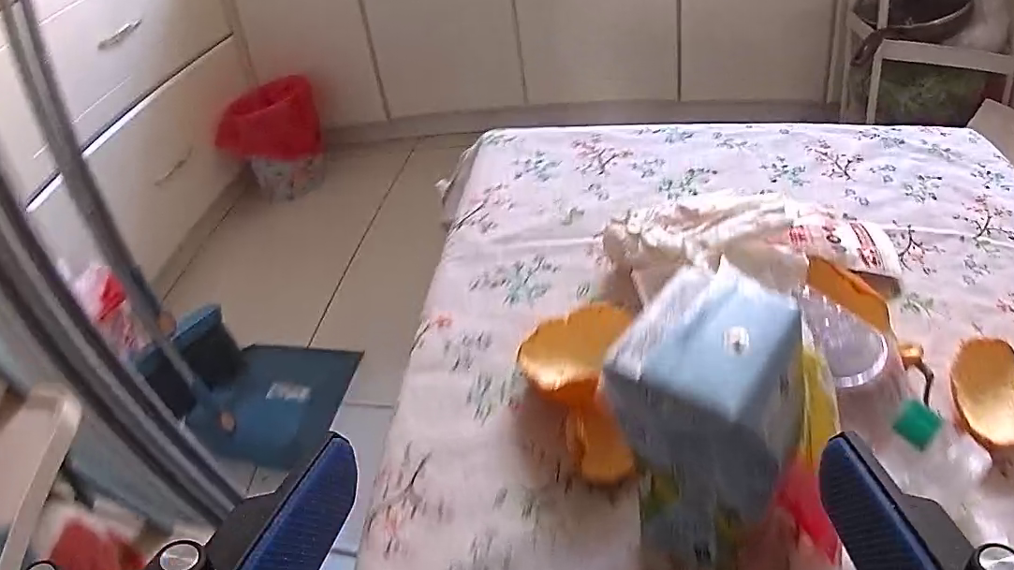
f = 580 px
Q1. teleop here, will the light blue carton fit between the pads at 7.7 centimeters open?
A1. Yes

